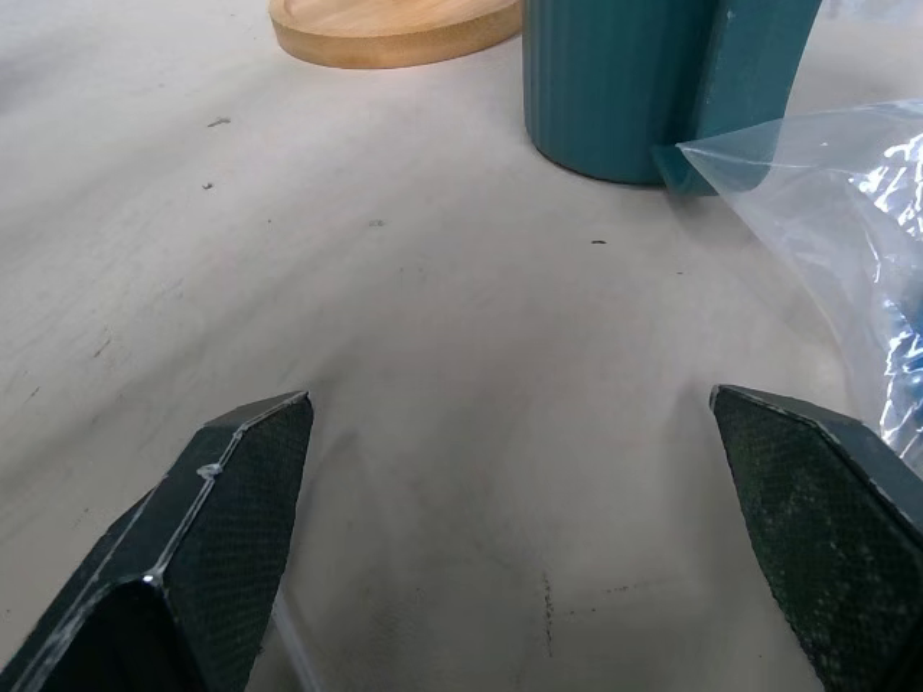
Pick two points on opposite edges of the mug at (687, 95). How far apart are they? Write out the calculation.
Real size ≈ 6.8 cm
Edges: (524, 95), (788, 95)
Apparent size = 788 − 524 = 264 px
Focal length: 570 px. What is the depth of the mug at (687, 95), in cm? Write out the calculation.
Depth = focal length × real size ÷ apparent size = 570 × 6.8 ÷ 264 = 14.7 cm
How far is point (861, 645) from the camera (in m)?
0.063
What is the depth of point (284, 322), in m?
0.132
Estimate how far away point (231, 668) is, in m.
0.067
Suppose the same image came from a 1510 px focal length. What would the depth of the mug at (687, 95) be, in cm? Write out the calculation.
Depth = focal length × real size ÷ apparent size = 1510 × 6.8 ÷ 264 = 38.9 cm
